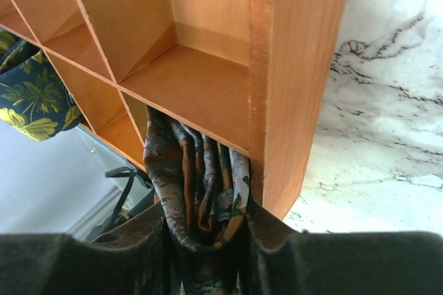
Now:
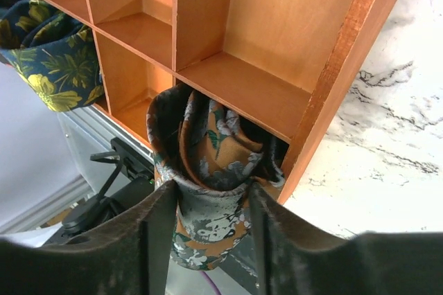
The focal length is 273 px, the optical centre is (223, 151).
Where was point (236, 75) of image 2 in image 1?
[191, 75]
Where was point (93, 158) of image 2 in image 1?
[108, 175]
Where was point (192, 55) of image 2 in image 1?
[135, 60]
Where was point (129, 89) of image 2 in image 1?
[110, 103]
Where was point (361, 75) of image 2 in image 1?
[351, 47]
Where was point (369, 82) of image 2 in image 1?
[364, 55]
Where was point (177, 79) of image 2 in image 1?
[122, 92]
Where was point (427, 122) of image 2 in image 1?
out of view
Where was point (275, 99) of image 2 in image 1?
[239, 98]
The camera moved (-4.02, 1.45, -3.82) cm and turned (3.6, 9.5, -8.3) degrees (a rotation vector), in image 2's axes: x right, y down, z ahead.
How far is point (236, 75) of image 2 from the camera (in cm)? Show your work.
In image 1: (191, 75)
Lens distortion: small
Without the rotation = (191, 75) rotated by (-3.6, -9.5, 8.3) degrees = (155, 84)
Parallax in x = 155 − 236 = -81 px
Pixels from centre = 155 − 223 = -68 px
Depth = (focal length × move right − pixels from centre × move ahead) / parallax = (273 × (-4.02) − (-68) × (-3.82)) / (-81) = (-1097.46 − 259.76) / (-81) = -1357.22 / (-81) = 16.8 cm
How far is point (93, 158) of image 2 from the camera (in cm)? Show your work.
In image 1: (108, 175)
Lens distortion: small
Without the rotation = (108, 175) rotated by (-3.6, -9.5, 8.3) degrees = (45, 173)
Parallax in x = 45 − 93 = -48 px
Pixels from centre = 45 − 223 = -178 px
Depth = (focal length × move right − pixels from centre × move ahead) / parallax = (273 × (-4.02) − (-178) × (-3.82)) / (-48) = (-1097.46 − 679.96) / (-48) = -1777.42 / (-48) = 37.0 cm
